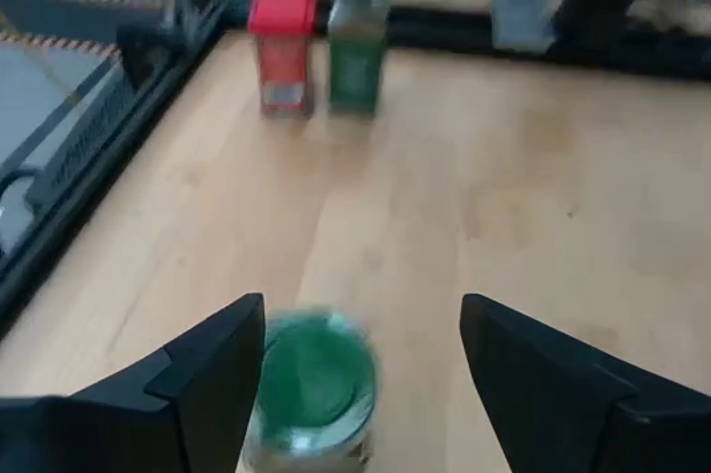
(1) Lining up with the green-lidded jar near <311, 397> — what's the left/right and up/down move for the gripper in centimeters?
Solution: left: 1.4 cm; down: 2.6 cm
